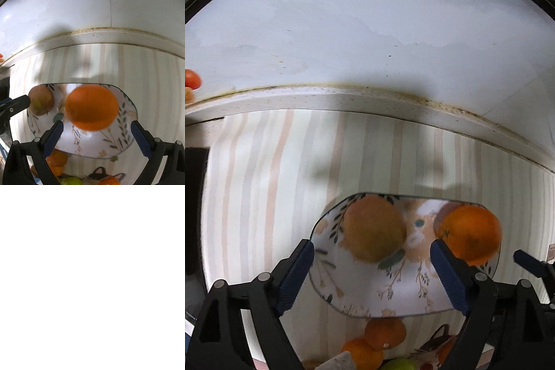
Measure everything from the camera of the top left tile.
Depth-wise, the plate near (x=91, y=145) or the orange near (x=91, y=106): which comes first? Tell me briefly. The orange, I think.
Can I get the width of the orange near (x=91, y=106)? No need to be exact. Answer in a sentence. I'd put it at 8 cm.
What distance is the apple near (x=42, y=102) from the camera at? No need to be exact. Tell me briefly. Roughly 15 cm.
